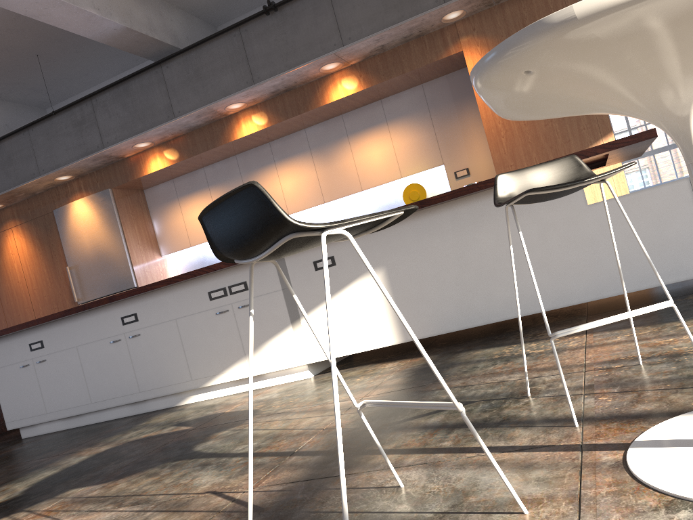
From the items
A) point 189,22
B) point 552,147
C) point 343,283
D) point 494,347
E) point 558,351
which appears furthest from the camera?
point 189,22

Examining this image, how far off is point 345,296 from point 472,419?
2.03m

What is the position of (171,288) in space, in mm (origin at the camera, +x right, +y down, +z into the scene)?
(-1520, 114, 4544)

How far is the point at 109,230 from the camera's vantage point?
729cm

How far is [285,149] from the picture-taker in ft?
23.1

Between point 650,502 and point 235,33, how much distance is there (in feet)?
19.3

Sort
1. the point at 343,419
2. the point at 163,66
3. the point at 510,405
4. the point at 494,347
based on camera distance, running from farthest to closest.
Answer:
the point at 163,66, the point at 494,347, the point at 343,419, the point at 510,405

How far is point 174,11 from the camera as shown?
6.48 m

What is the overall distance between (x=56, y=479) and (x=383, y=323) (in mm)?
2056

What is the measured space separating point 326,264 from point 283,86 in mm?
5433

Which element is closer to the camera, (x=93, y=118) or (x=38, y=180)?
(x=93, y=118)

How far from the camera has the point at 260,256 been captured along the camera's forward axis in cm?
126

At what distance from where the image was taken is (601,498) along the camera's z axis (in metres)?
1.29

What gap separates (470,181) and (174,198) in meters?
3.79

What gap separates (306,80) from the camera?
619 cm

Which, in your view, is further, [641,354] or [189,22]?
[189,22]

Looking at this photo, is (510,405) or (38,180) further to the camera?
(38,180)

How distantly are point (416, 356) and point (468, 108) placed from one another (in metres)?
3.35

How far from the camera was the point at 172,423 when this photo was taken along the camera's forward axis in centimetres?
389

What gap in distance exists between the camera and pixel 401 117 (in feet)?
21.5

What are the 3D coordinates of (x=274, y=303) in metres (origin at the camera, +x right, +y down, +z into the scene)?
(-0.69, 0.22, 4.25)

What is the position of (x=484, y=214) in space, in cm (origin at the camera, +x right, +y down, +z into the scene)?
(69, -36, 369)

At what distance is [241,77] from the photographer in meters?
6.00
